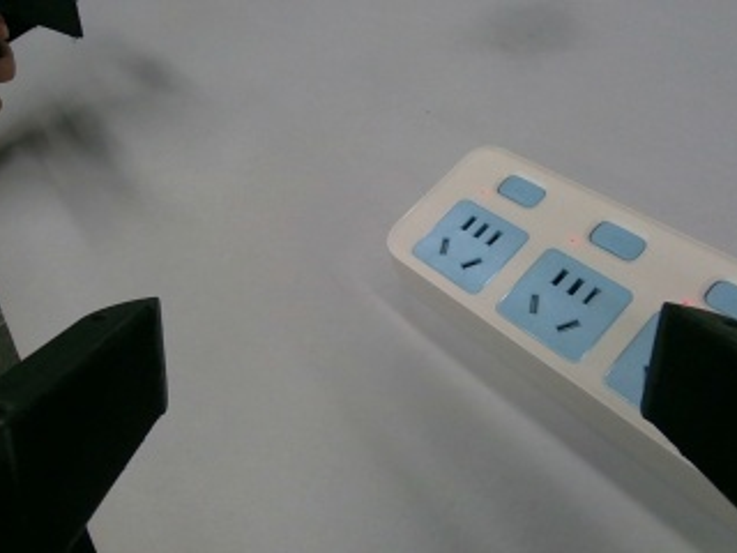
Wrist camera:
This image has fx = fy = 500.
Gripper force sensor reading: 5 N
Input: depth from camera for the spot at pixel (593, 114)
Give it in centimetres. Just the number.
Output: 25.5
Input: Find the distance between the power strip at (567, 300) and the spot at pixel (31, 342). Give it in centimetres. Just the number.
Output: 27.8
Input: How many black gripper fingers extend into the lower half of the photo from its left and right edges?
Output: Two.
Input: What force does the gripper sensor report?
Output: 5 N.
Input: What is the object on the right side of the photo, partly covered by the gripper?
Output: A power strip.
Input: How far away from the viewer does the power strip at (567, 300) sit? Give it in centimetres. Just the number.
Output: 17.8
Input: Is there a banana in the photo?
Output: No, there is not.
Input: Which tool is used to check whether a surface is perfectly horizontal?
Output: A spirit level.
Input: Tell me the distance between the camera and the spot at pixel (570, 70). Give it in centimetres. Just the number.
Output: 27.4
